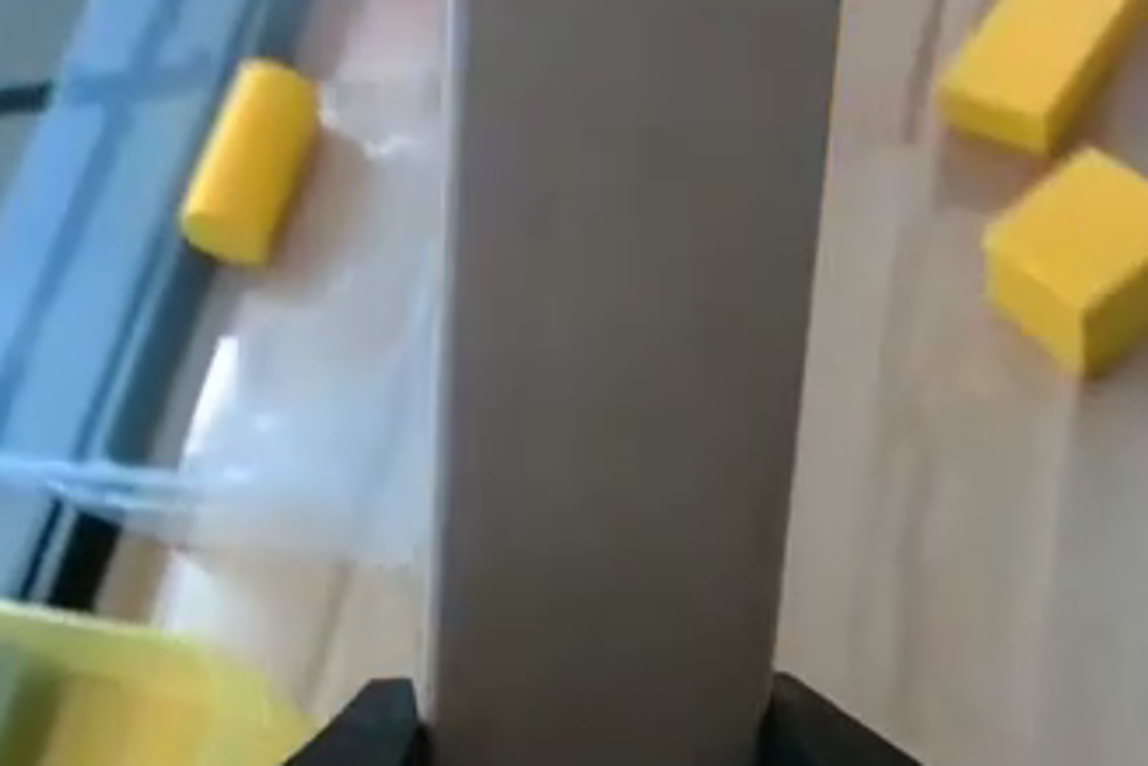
> Wider than 5.2 cm? I mean the yellow cylinder. Return a boolean.
False
> Give the true size of the yellow cylinder along its longest axis. Answer in cm.
6.8 cm
> Which of these two is further from the camera: the yellow cube @ (1086, 250), the yellow bin @ (54, 743)?
The yellow bin
